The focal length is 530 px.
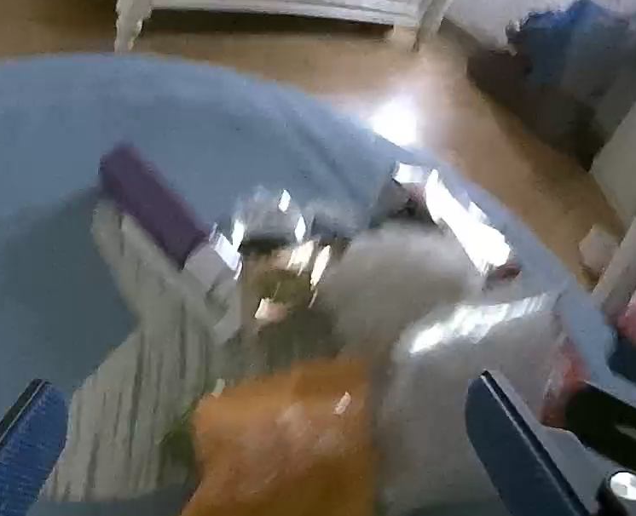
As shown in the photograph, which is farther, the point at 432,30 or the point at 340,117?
the point at 432,30

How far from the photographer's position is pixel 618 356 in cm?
20.5

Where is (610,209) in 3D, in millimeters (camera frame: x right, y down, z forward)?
(1559, -241, 2469)

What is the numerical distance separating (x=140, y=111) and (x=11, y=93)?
0.083 m

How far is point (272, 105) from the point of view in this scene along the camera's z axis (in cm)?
36.9

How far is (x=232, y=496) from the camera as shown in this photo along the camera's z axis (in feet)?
0.492

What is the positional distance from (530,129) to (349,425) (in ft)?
9.473

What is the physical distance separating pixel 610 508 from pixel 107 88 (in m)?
0.333

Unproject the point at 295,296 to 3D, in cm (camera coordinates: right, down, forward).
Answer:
(-0.9, 1.6, 21.2)

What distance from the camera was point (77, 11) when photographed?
1558 millimetres

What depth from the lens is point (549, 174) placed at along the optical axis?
7.747ft

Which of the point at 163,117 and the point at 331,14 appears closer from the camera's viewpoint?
the point at 163,117

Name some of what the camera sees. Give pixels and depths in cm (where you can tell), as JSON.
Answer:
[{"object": "white ribbed bin", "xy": [141, 352], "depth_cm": 20.6}, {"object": "white fluffy wad", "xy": [397, 284]}, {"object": "orange packet", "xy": [278, 489], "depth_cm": 15.3}, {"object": "purple box", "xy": [154, 203], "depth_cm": 22.9}]

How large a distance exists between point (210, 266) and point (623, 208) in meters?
2.726

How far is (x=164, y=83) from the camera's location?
0.334m

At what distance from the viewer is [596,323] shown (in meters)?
0.347

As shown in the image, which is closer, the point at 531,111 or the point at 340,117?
the point at 340,117

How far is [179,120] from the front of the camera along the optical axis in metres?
0.317
